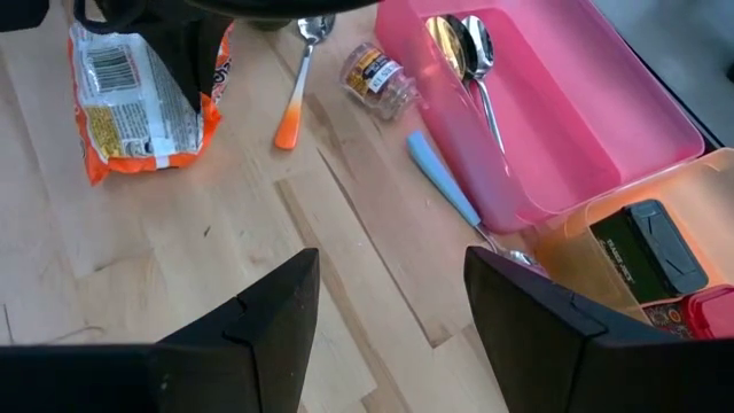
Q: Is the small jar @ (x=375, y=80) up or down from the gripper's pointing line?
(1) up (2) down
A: 1
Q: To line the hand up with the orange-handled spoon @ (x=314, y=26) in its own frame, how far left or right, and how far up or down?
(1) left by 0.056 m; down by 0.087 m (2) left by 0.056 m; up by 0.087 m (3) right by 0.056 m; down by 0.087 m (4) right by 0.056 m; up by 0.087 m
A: 2
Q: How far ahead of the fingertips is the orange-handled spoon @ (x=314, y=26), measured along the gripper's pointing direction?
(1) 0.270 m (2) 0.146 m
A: 1
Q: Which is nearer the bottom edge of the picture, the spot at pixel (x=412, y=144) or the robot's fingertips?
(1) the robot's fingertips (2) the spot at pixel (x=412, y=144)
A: 1
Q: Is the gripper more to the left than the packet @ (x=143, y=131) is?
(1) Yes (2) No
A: 2
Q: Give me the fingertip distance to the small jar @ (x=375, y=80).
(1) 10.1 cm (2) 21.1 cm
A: 2
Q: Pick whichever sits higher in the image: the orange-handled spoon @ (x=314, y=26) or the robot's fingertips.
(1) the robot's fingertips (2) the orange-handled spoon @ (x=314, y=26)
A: 2
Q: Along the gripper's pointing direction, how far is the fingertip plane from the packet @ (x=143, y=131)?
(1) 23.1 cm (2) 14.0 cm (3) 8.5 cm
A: 2
